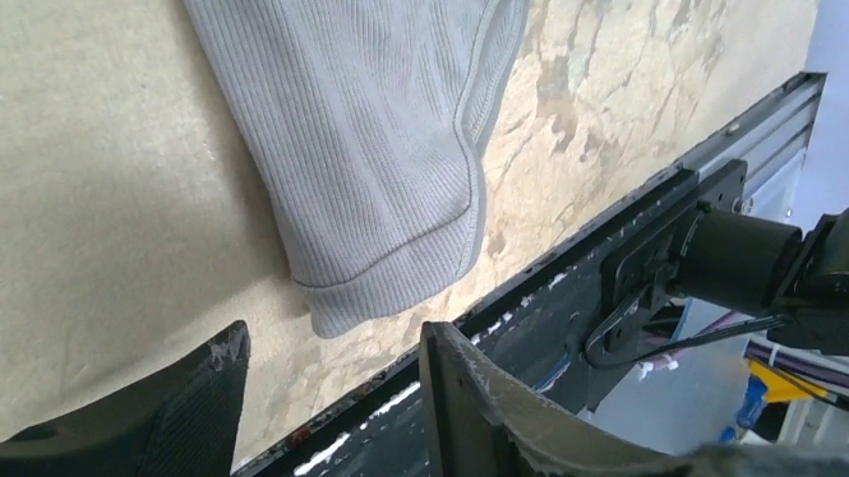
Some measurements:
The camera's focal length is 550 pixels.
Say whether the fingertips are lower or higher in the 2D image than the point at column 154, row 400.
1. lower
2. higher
2. higher
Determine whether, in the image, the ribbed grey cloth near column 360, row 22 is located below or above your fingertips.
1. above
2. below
1. above
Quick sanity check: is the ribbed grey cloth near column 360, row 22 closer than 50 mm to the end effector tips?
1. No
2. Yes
1. No
